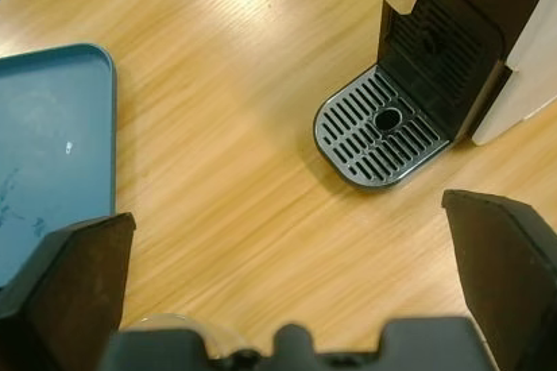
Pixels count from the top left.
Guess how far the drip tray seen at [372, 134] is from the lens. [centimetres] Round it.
I'd estimate 29 centimetres.
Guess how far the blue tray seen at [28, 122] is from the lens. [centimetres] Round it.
I'd estimate 36 centimetres.
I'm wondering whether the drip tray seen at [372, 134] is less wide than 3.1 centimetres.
no
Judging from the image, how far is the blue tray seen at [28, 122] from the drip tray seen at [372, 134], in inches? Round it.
I get 12 inches.
